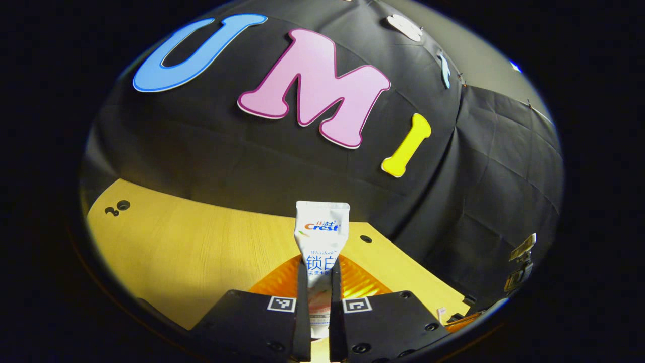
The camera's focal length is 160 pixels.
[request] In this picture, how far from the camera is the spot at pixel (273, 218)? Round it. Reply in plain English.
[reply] Estimated at 49 centimeters.
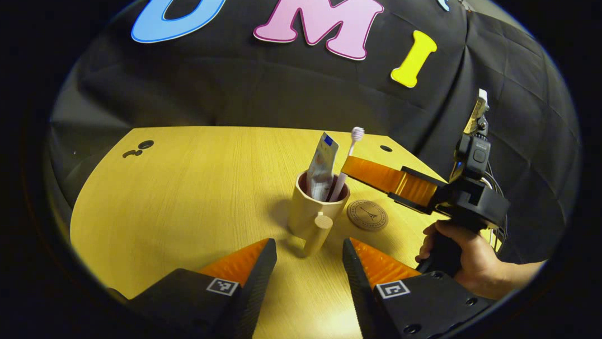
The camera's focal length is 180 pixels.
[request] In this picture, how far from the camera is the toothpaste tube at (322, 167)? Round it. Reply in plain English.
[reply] Estimated at 24 centimeters.
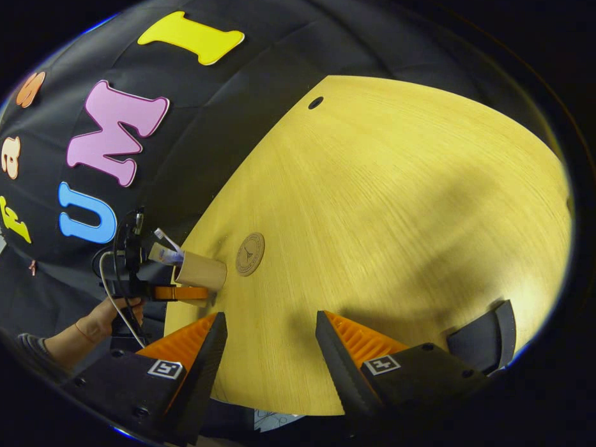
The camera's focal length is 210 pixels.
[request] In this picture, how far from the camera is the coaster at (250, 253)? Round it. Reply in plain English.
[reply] Estimated at 35 centimeters.
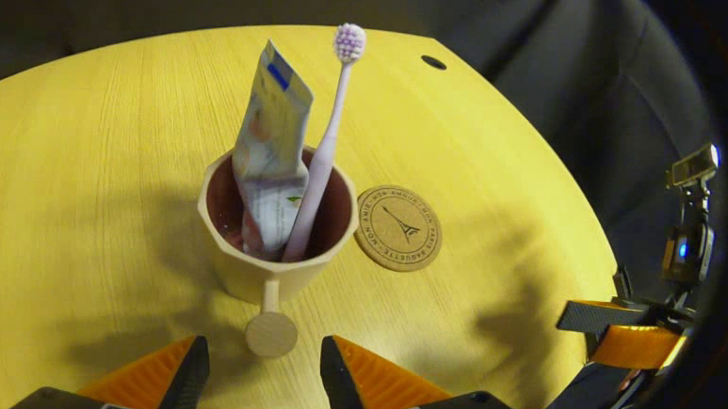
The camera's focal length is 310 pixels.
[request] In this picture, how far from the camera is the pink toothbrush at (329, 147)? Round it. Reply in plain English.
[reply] Estimated at 15 centimeters.
